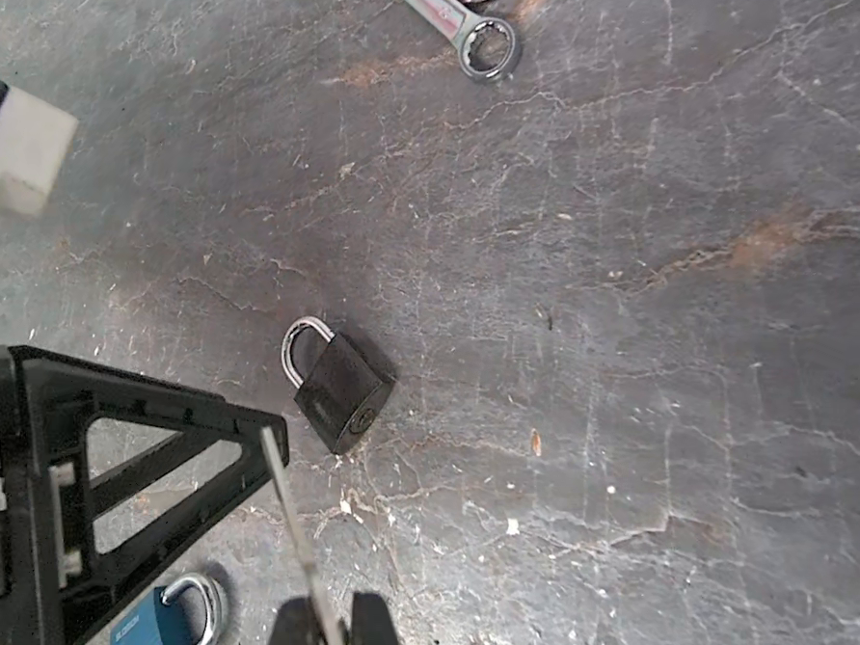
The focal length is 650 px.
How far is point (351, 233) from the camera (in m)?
0.265
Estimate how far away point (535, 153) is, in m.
0.221
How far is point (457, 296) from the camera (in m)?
0.228
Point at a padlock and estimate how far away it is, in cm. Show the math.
Location: (341, 393)
Endpoints: (301, 409), (356, 346)
Size in the image = √((356 - 301)² + (409 - 346)²) = 84 px
Real size ≈ 3.1 cm
Depth = focal length × real size / size in the image = 650 × 3.1 / 84 = 24.0 cm
